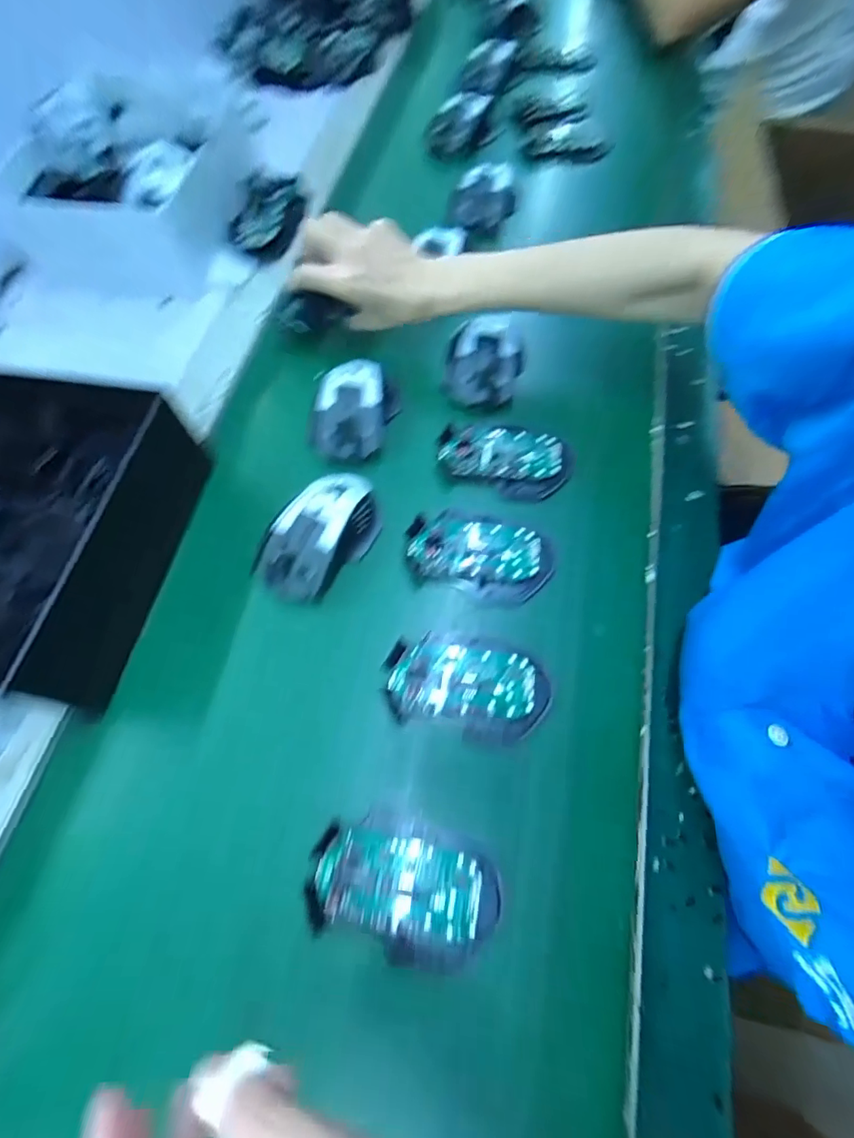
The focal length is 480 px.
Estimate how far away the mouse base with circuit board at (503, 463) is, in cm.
42.4
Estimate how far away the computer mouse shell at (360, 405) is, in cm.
42.9
